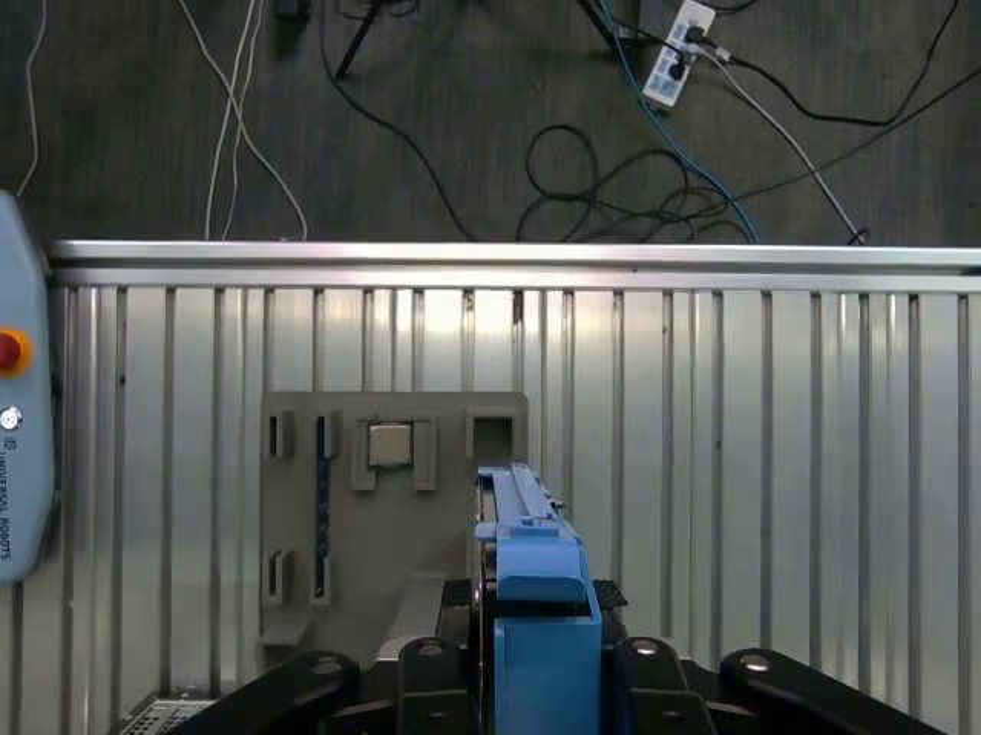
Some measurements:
In reality, the small square processor chip is 3.3 cm wide.
distance from the fixture plate at (308, 614) to the small square processor chip at (394, 444) is roughly 15.1 cm
Measured from the camera, the fixture plate is 47.3 cm away.
The small square processor chip appears at a camera distance of 46.7 cm.
